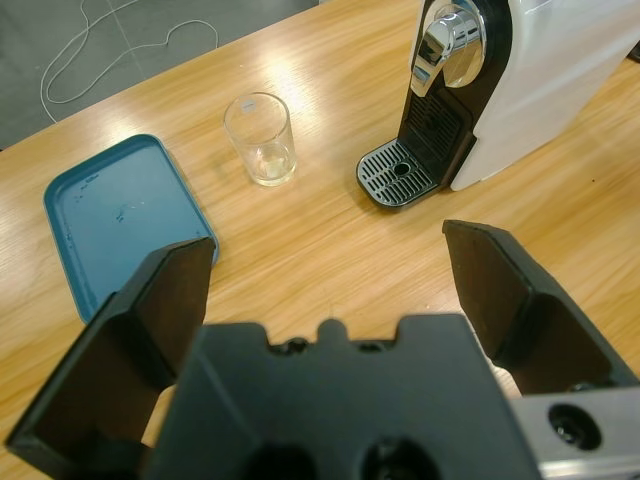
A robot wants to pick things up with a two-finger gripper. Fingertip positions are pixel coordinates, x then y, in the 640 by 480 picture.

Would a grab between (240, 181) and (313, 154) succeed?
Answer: No

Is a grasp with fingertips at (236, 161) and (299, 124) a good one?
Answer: Yes

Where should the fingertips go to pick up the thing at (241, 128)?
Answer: [[223, 142], [297, 120]]

